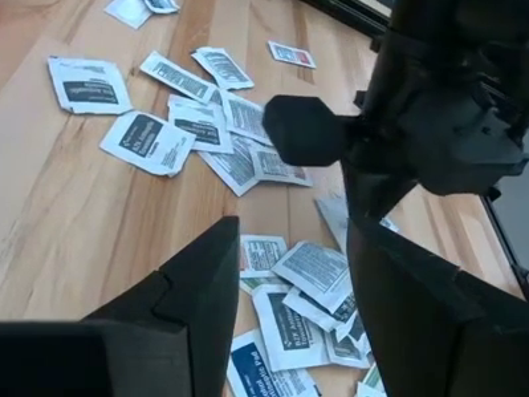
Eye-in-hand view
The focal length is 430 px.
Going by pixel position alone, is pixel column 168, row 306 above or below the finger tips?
below
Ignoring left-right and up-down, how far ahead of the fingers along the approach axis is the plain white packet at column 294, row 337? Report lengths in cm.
11.3 centimetres
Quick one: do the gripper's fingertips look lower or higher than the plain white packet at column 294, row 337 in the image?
higher
